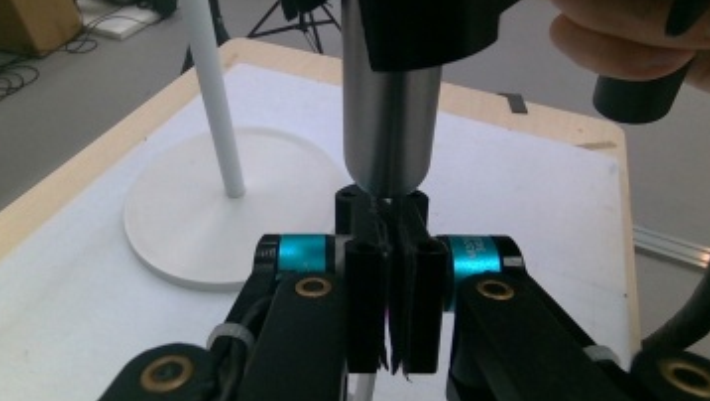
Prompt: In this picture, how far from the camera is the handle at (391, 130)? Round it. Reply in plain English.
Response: Measured from the camera, the handle at (391, 130) is 10 centimetres away.

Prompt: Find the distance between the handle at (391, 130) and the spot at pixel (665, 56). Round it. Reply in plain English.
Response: From the handle at (391, 130) to the spot at pixel (665, 56) it is 11 centimetres.

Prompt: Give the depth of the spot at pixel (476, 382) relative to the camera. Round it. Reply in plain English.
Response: The spot at pixel (476, 382) is at a depth of 7 centimetres.

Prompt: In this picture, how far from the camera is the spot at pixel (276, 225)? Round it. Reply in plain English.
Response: The camera sees the spot at pixel (276, 225) at a depth of 39 centimetres.

